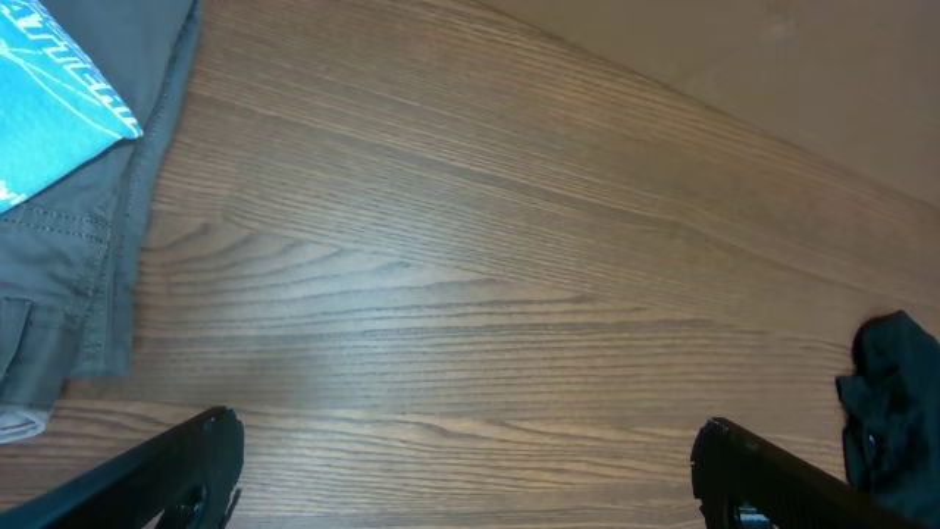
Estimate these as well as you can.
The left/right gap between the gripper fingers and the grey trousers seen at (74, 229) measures 19.6 centimeters left.
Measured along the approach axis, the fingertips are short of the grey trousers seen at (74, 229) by 14.6 centimeters.
